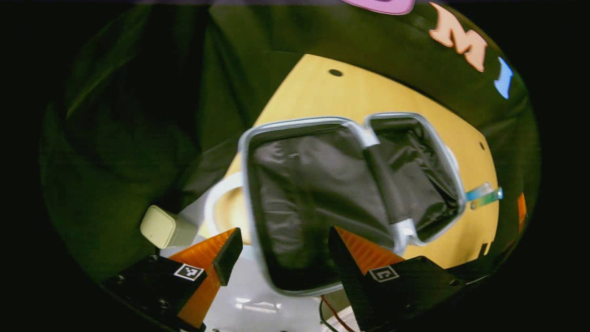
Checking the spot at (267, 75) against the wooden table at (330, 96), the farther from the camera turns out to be the spot at (267, 75).
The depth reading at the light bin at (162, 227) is 540 mm.
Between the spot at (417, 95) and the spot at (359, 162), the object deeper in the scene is the spot at (417, 95).
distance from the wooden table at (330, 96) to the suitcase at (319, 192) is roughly 325 mm
